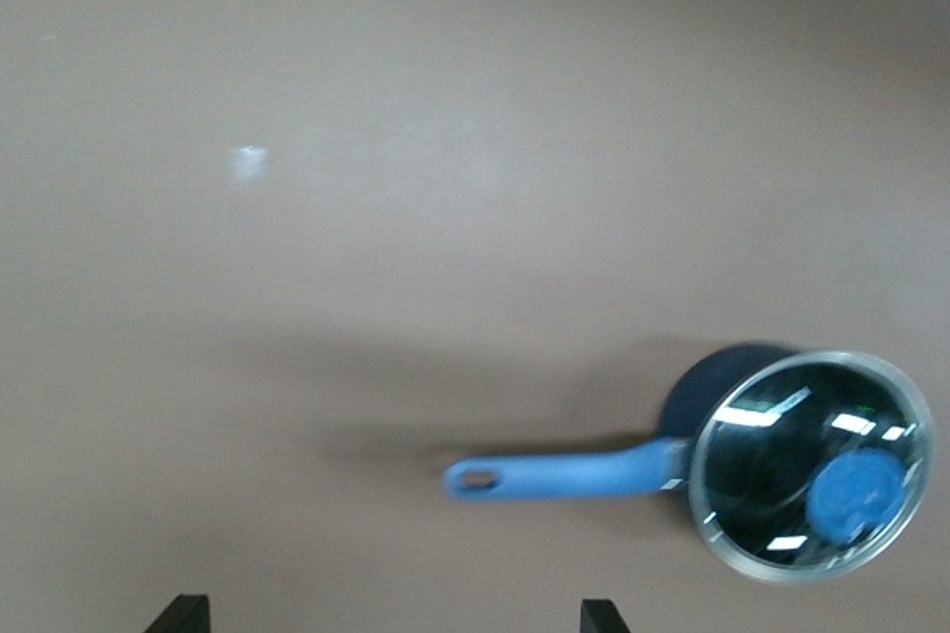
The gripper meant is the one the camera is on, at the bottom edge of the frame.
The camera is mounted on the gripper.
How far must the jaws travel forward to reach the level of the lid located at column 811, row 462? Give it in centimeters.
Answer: Approx. 27.7 centimeters
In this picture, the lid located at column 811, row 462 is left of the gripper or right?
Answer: Right
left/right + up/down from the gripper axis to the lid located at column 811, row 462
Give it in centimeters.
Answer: Right: 27.5 centimeters, down: 2.5 centimeters
